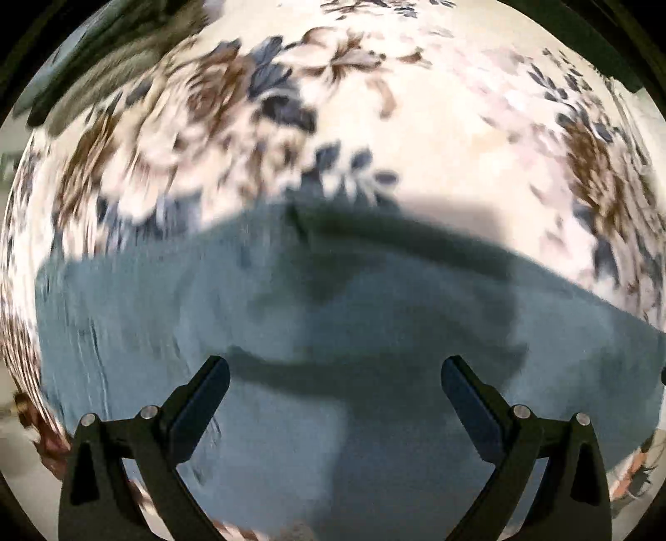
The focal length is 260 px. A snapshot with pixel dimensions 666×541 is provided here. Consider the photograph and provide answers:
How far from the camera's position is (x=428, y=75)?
17.7 centimetres

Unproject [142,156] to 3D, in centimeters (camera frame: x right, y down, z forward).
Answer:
(-20.8, -13.9, 18.6)

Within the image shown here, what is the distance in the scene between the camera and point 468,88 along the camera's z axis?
0.576 feet

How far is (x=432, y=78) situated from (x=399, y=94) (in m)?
0.050

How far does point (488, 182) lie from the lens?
0.174 metres

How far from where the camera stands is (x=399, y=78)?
178 mm

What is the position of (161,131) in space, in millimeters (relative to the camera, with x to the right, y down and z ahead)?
(-187, -165, 185)

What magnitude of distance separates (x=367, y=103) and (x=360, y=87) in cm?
2.3

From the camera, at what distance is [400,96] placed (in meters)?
0.178

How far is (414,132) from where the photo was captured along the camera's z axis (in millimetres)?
178

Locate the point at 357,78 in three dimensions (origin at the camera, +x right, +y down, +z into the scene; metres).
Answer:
(0.020, -0.193, 0.179)

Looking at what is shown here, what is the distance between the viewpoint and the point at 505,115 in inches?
6.75

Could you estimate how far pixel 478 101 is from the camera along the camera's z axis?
17.5cm

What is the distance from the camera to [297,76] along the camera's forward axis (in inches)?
7.11
